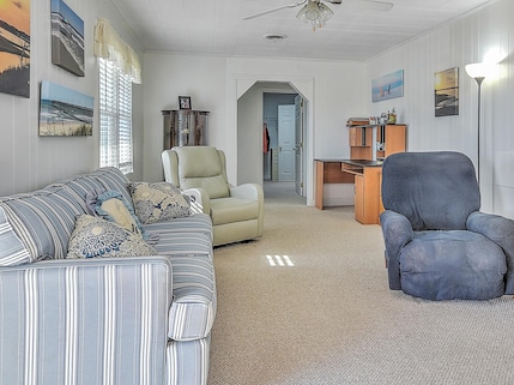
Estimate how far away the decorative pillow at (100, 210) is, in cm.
258.1
